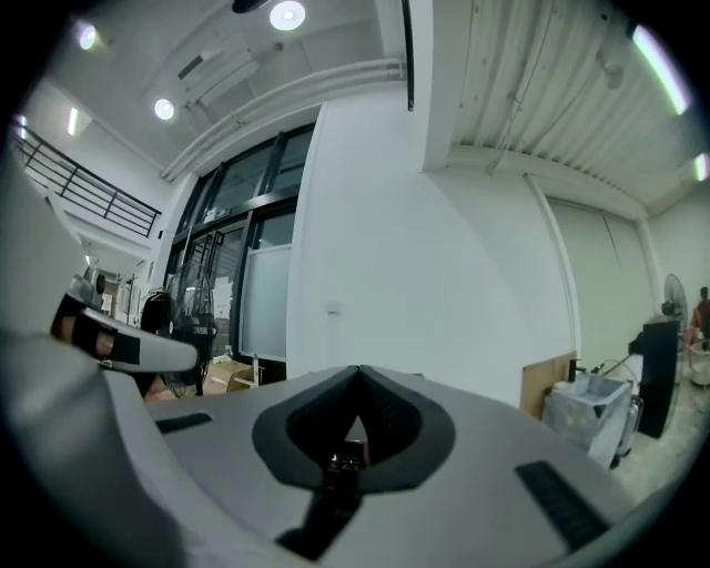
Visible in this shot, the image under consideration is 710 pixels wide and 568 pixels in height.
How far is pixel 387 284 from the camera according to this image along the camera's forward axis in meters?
1.179

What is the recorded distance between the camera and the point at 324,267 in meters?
1.306

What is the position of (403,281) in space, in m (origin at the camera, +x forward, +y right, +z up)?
(1.161, 0.326, 0.024)

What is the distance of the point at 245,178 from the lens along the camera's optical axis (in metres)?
2.517

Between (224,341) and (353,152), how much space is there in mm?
2668

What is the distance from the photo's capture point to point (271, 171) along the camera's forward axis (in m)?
2.324

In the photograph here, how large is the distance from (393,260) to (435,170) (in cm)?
100.9

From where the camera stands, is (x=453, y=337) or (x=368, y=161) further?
(x=368, y=161)

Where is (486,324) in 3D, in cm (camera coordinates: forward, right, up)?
(98.0, 89.6, -27.6)

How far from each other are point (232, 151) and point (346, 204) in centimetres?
384.7

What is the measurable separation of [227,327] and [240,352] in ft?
1.177

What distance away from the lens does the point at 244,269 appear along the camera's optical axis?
1.896 metres

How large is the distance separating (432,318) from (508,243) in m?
0.904

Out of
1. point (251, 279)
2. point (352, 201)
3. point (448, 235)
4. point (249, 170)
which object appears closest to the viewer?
point (448, 235)

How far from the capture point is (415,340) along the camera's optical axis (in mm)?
1060

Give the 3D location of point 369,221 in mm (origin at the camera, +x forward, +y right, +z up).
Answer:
(1316, 105, 517)

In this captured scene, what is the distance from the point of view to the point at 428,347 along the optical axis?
1.032 meters

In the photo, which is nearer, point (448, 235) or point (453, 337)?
point (453, 337)

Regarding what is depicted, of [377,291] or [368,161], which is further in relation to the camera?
[368,161]

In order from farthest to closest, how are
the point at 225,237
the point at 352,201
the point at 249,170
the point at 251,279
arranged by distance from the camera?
the point at 249,170
the point at 225,237
the point at 251,279
the point at 352,201

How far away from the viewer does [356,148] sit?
5.117 ft

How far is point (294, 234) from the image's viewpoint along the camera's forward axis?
142.9cm

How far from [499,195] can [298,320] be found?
206.4 centimetres
